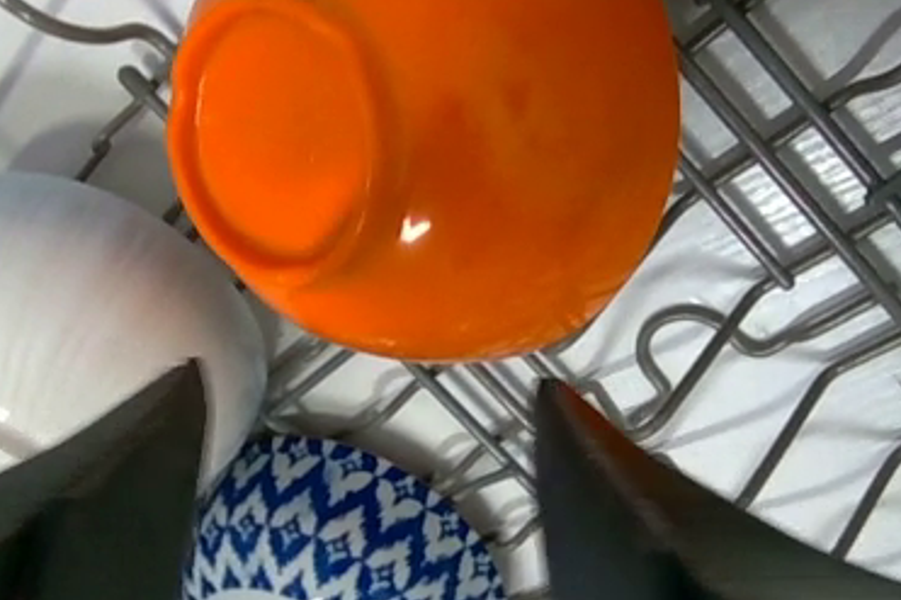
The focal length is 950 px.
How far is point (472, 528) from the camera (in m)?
0.312
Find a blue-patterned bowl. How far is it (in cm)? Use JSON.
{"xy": [343, 591], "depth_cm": 27.8}
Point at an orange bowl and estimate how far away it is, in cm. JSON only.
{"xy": [423, 127], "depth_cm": 16.4}
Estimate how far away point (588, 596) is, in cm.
10.2
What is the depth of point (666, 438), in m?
0.271
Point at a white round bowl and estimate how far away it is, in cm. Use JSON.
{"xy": [30, 300], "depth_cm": 23.8}
